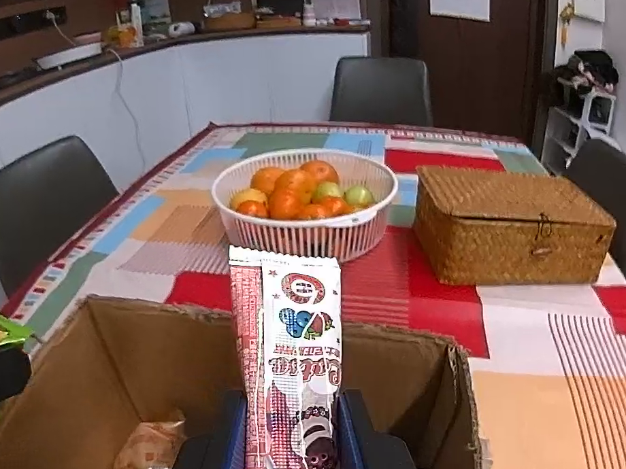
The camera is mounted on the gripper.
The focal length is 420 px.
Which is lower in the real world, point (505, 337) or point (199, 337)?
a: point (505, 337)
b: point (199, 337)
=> a
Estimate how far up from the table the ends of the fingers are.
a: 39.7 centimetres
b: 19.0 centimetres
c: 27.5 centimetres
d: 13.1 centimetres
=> b
